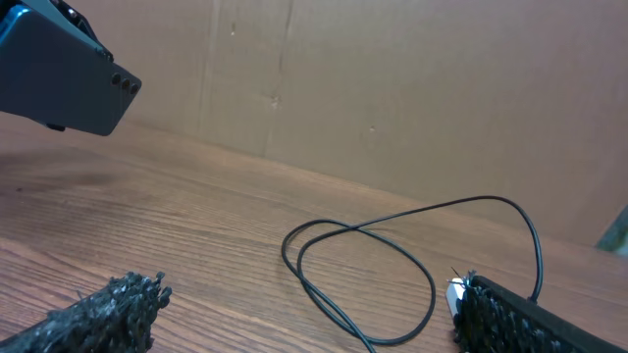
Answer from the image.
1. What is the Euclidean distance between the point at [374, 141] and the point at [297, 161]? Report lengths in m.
0.156 meters.
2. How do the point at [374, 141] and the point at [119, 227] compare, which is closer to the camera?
The point at [119, 227].
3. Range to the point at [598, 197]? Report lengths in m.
0.579 meters.
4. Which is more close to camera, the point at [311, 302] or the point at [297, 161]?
The point at [311, 302].
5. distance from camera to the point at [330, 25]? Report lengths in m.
0.551 meters.
